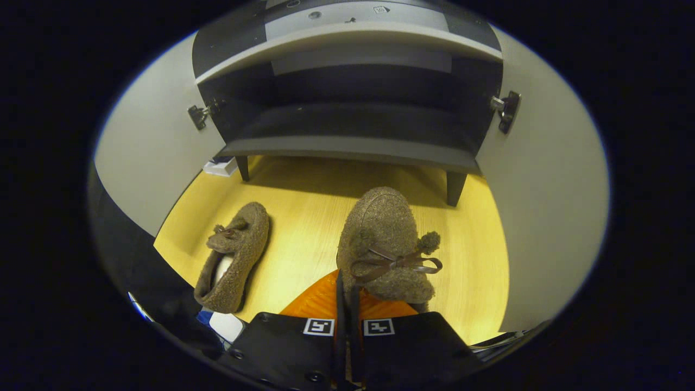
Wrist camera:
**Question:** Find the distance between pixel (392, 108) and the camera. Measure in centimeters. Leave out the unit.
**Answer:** 31.9

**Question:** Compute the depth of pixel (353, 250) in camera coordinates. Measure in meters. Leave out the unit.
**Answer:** 0.118

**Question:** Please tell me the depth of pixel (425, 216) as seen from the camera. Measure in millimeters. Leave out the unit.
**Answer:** 279

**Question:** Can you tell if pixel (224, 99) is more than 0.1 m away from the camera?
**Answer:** yes

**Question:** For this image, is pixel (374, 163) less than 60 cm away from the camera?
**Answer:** yes

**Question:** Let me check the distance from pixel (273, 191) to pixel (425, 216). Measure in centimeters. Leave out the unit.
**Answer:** 30.5

